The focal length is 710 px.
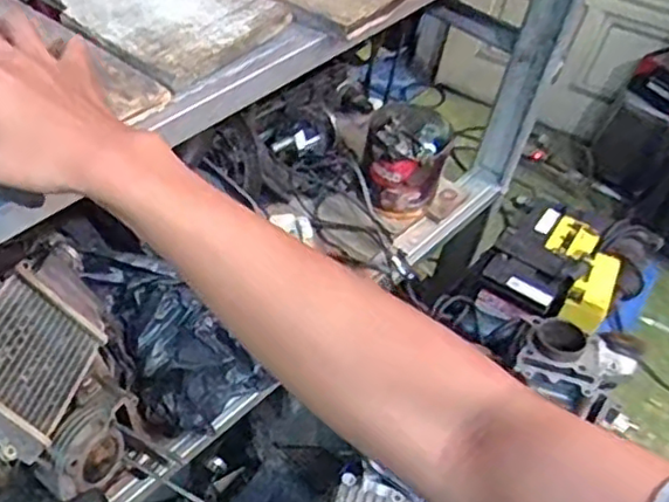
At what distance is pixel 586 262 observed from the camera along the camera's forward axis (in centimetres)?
117.8

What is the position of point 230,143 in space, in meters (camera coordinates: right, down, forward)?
(-0.172, -0.178, 1.163)

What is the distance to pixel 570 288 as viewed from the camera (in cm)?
115.5

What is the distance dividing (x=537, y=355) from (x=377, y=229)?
373 millimetres

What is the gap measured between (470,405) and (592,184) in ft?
6.318

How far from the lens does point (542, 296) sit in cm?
115.4

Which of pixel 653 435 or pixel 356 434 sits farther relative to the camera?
pixel 653 435

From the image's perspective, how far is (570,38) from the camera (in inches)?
81.14

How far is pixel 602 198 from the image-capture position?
215.1 cm

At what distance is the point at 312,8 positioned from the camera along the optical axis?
67.6 centimetres

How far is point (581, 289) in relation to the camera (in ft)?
3.737

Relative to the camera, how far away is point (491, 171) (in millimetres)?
1454

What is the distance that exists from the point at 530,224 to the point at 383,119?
0.313 meters

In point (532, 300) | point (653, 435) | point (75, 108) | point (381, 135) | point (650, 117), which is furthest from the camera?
point (650, 117)

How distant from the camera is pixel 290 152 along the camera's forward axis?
1.278 m

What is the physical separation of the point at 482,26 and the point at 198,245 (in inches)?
43.05

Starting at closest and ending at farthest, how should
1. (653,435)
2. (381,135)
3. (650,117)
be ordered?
(381,135), (653,435), (650,117)

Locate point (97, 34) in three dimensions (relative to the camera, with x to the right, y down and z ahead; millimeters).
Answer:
(-213, -196, 616)

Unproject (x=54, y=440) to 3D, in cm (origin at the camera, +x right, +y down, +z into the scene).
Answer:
(-29.8, 20.3, 72.1)

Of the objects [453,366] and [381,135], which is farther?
[381,135]

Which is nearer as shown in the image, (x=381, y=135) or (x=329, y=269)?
(x=329, y=269)

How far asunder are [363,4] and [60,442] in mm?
544

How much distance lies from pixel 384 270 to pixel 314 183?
0.659 feet
